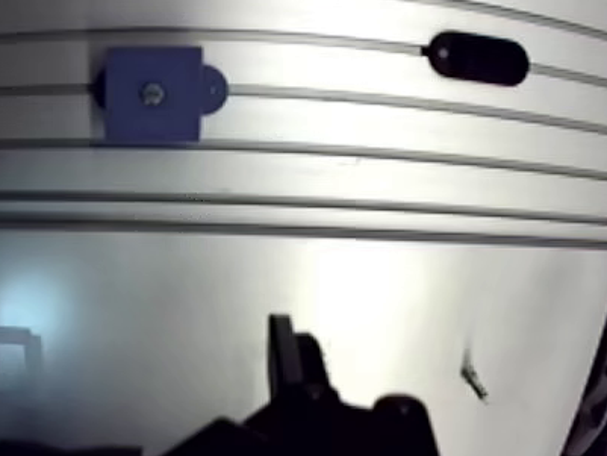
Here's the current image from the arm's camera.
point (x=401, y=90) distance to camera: 52 centimetres
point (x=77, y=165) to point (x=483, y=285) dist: 42 centimetres
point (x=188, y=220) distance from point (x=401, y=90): 23 centimetres
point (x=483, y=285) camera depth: 58 centimetres
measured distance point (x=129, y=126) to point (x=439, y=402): 44 centimetres
